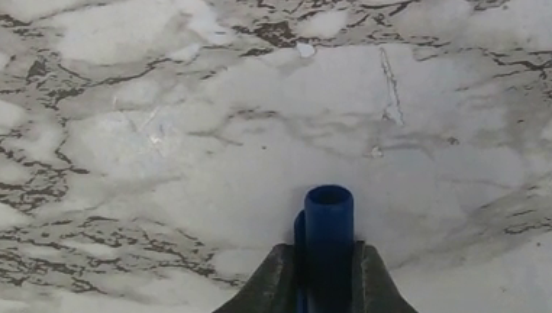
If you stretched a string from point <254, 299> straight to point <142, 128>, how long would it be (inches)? 2.0 in
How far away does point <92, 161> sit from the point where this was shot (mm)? 144 mm
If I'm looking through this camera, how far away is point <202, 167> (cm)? 14.3 cm
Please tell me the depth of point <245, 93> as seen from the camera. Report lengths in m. 0.135 m
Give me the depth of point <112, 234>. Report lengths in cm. 15.2 cm
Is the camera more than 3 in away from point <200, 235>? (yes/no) Yes
